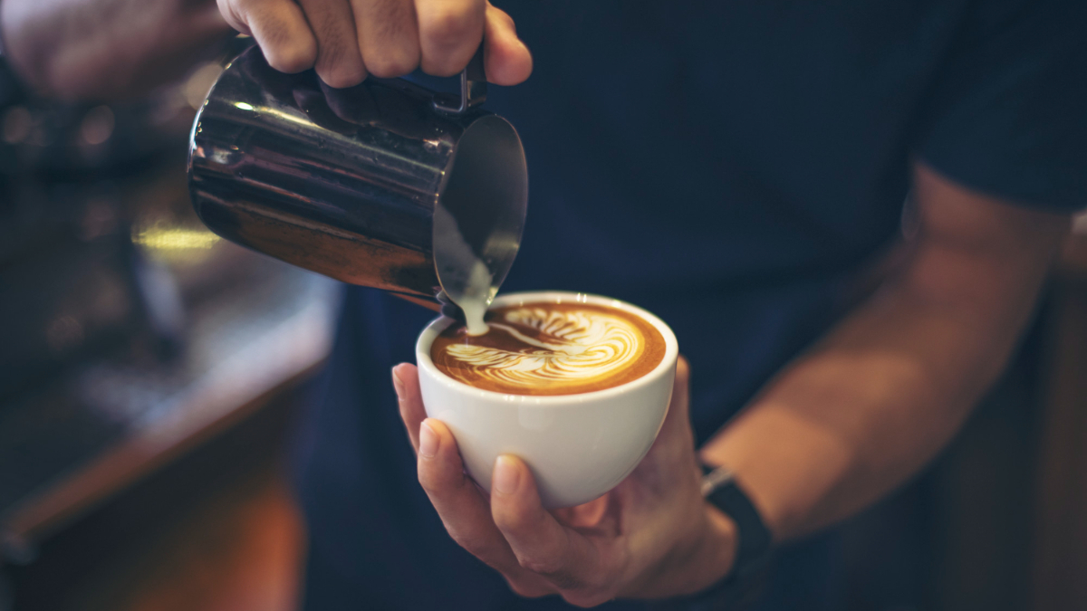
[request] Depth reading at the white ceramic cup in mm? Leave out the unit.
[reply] 279
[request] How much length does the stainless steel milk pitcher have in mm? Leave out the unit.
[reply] 123
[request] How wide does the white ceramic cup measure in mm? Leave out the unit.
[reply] 84
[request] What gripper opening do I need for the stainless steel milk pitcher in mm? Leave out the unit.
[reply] 73
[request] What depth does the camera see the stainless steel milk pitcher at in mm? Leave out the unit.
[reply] 286
